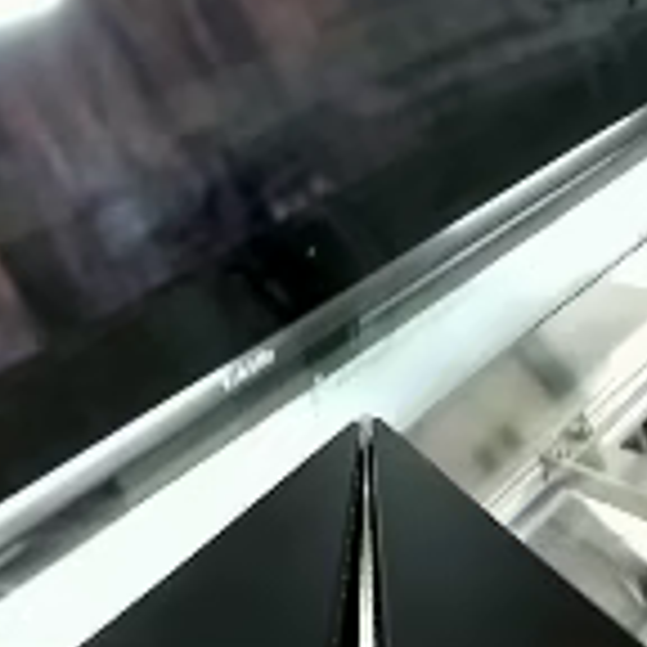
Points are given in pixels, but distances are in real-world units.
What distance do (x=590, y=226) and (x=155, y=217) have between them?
0.838ft

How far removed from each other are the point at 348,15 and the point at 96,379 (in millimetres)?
207

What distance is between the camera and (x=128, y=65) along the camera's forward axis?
0.43 meters

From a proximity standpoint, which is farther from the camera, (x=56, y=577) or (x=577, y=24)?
(x=577, y=24)

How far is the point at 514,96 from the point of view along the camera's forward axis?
1.853ft

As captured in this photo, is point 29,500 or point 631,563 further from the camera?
point 631,563

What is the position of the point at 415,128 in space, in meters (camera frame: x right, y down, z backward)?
(0.045, -0.095, -0.521)

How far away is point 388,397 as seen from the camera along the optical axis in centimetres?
47.7

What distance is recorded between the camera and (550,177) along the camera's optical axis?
58.0 cm

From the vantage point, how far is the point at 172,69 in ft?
1.44

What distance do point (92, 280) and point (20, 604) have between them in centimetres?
12.0

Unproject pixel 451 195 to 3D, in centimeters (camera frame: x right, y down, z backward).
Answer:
(6.4, -6.4, -53.5)

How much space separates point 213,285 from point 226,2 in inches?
4.76

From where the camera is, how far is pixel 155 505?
406 millimetres

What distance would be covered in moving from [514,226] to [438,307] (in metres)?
0.08

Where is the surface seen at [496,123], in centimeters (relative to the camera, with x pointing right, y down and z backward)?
(9.0, -10.4, -55.6)

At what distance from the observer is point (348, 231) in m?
0.49

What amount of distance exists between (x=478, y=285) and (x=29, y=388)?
22.2 centimetres

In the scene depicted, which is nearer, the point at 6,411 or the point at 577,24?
the point at 6,411

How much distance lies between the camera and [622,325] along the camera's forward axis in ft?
1.93

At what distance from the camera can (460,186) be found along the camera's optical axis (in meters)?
0.54
